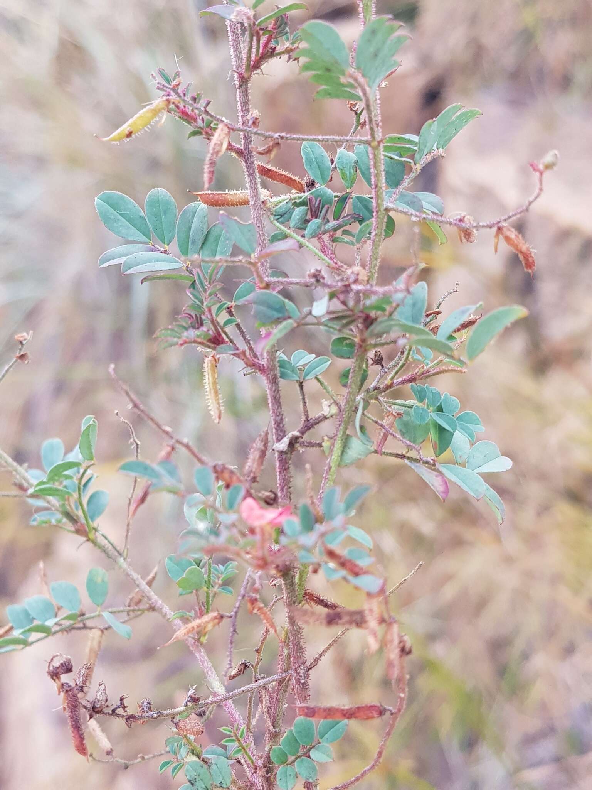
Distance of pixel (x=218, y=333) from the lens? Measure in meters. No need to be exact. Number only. 0.16
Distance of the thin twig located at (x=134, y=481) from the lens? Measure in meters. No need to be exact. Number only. 0.18
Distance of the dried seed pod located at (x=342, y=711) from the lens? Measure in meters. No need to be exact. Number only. 0.15
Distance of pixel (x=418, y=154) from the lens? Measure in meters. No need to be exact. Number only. 0.16
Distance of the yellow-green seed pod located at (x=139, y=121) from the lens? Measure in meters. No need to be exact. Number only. 0.15
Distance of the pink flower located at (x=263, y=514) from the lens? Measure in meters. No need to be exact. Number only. 0.13
